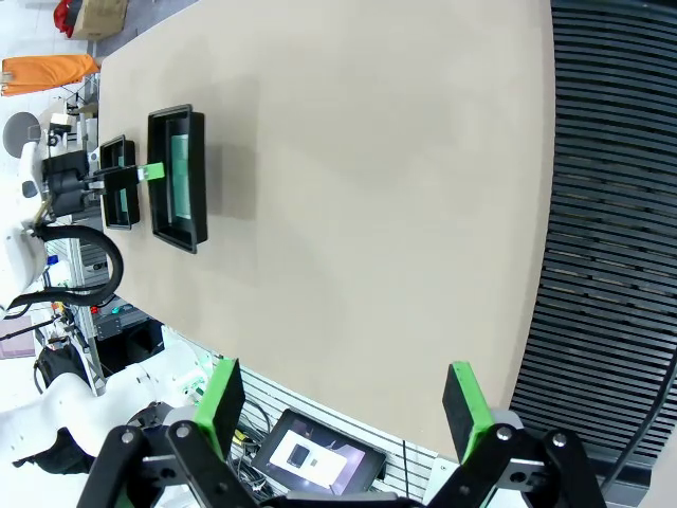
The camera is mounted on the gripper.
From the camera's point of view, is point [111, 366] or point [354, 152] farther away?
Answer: Point [111, 366].
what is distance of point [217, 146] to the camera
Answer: 50.9 cm.
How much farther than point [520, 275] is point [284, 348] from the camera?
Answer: 20.4 cm.
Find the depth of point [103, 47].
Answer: 234.8 cm.
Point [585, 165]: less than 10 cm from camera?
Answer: Nope.
